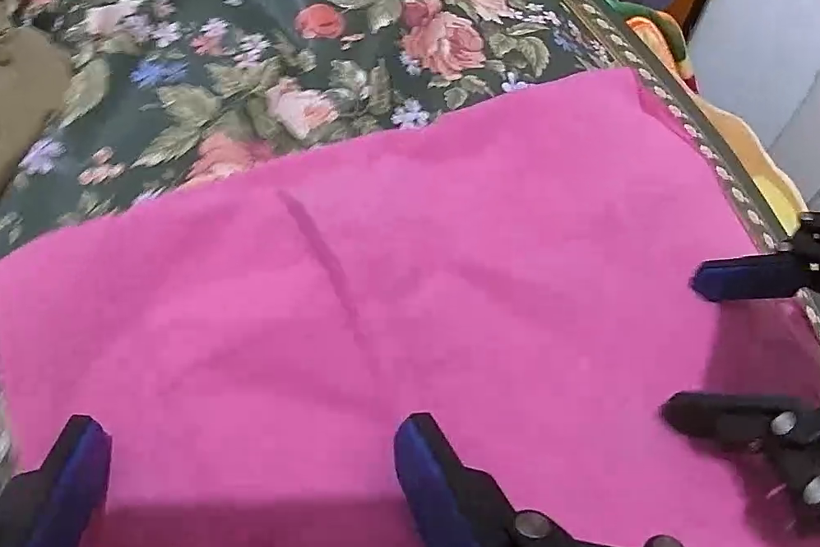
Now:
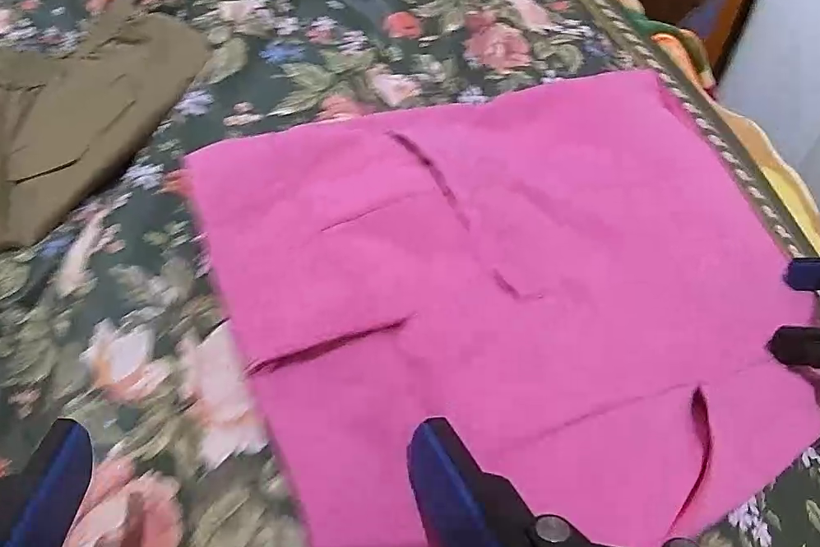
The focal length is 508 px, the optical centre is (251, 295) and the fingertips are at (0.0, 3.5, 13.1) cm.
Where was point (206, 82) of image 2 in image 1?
[59, 123]
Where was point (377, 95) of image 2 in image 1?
[281, 123]
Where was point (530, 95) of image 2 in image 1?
[482, 111]
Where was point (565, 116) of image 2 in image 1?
[525, 137]
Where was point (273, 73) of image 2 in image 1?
[144, 103]
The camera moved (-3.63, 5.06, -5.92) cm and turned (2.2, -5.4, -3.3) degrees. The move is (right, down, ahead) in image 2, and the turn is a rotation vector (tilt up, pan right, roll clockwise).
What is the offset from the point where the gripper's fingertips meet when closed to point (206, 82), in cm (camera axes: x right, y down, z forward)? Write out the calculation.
Same point in image 1: (59, 123)
Lens distortion: too large to triangulate
Depth ≈ 27.5 cm
Right of the camera ≈ -2.6 cm
Down from the camera ≈ -12.3 cm
From the fingertips = (right, down, depth) - fingertips = (-2.6, -12.3, 27.5) - (0.0, 3.5, 13.1) = (-2.6, -15.8, 14.4) cm
If I closed now, would that point be between the fingertips? no
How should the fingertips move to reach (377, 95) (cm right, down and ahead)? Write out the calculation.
Same point in image 1: (281, 123)
Lens distortion: too large to triangulate
Depth ≈ 26.8 cm
Right of the camera ≈ 7.2 cm
Down from the camera ≈ -11.5 cm
From the fingertips = (right, down, depth) - fingertips = (7.2, -11.5, 26.8) - (0.0, 3.5, 13.1) = (7.2, -15.0, 13.7) cm
If I closed now, would that point be between the fingertips? no
